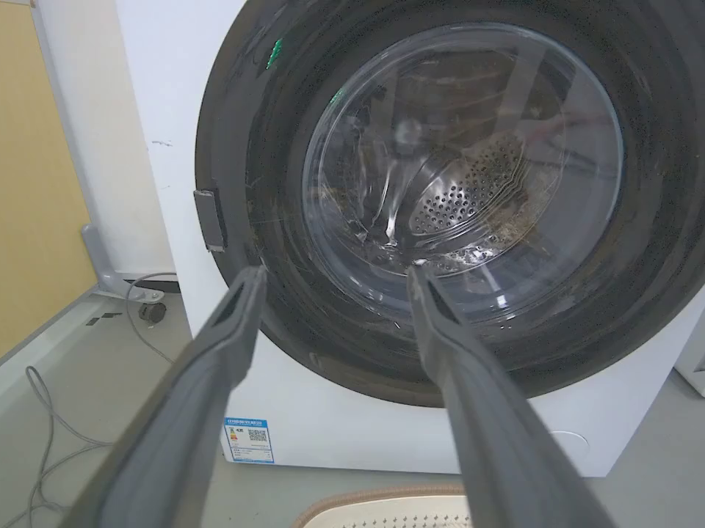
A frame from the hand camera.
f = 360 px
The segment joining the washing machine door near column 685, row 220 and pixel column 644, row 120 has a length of 0.097m.
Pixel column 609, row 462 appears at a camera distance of 0.540m.
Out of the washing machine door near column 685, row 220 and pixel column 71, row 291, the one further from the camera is pixel column 71, row 291.
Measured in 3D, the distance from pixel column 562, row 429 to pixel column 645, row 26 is 0.482m.
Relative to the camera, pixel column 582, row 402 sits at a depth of 0.477m.
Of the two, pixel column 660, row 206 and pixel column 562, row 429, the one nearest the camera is pixel column 660, row 206.
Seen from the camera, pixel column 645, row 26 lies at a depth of 0.253m.
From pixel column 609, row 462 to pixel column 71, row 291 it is 1.190m.
